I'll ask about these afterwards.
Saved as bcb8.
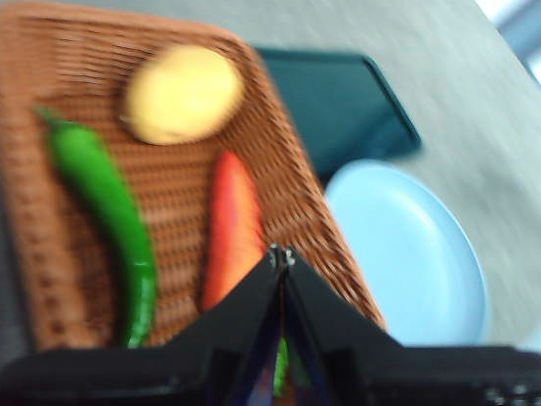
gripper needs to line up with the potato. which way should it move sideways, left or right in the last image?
Left
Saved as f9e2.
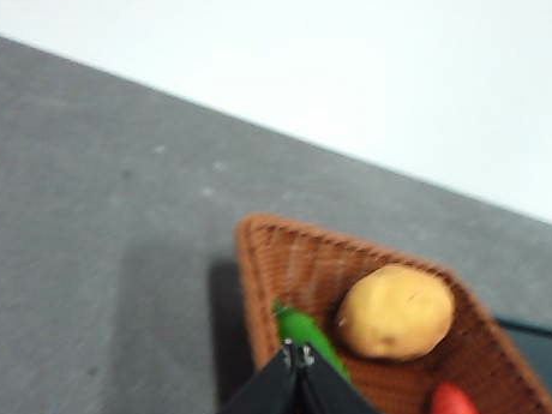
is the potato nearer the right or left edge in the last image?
Right
